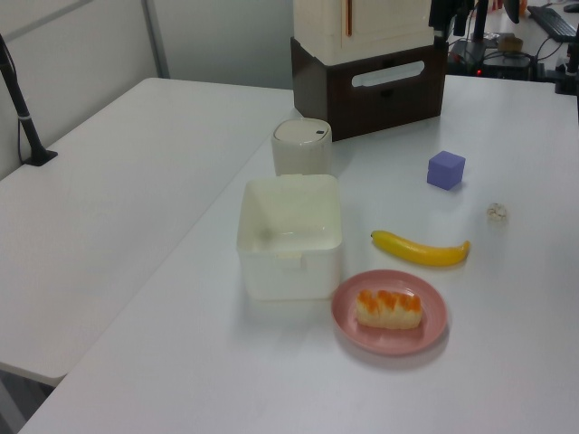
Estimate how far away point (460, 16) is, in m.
1.074
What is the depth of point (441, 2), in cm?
96.9
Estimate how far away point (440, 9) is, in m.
0.975
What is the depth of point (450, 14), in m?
0.998
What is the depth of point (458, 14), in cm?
107.5
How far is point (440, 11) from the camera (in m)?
0.976
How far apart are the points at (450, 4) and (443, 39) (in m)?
0.060
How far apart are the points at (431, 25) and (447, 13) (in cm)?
4.0
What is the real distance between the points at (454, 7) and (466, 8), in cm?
6.4
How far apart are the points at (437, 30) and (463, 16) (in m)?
0.104
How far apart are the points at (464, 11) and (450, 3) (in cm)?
7.9
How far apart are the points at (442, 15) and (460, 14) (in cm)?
12.0
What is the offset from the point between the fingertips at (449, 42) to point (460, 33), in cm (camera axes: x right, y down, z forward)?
2.8, -2.5, 2.3
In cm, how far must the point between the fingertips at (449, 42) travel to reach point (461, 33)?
4.5
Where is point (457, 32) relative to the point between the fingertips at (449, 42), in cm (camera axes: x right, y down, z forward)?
2.3, -2.9, 2.5
